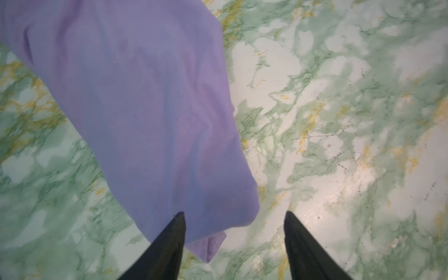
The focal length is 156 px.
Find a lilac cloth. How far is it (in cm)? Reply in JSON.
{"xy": [145, 96], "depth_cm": 18.4}
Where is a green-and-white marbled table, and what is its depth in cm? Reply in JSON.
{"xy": [339, 96], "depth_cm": 22.3}
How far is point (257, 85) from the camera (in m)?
0.233
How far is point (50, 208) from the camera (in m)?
0.227
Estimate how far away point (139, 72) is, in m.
0.188
